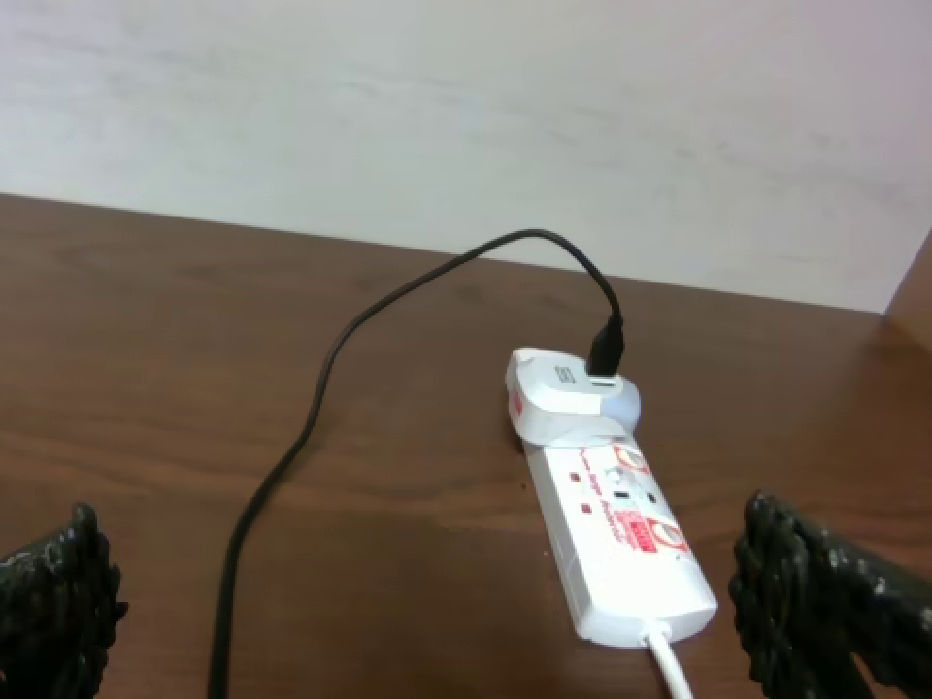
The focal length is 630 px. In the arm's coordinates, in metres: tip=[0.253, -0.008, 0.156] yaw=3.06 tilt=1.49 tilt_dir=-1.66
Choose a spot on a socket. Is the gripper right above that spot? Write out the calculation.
Socket: at (624, 534)
Spot straight below the gripper: below the image
Gap right in the image ≈ 0.118 m
Gap up in the image ≈ 0.154 m
Image right, in the arm's axes = (cos(yaw), sin(yaw)) = (cos(3.06), sin(3.06)) = (-0.997, 0.082)
Image up, in the arm's axes = (-sin(yaw), cos(yaw)) = (-0.082, -0.997)
Move = gap right · image right + gap up · image up = 0.118 · (-0.997, 0.082) + 0.154 · (-0.082, -0.997) = (-0.130, -0.144) m
Target = tip + move = (0.253, -0.008) + (-0.130, -0.144) = (0.123, -0.152) m
Length of the move = √((-0.130)² + (-0.144)²) = 0.194 m
Lined up (within 0.02 m)? 0.194 ≥ 0.02, so no
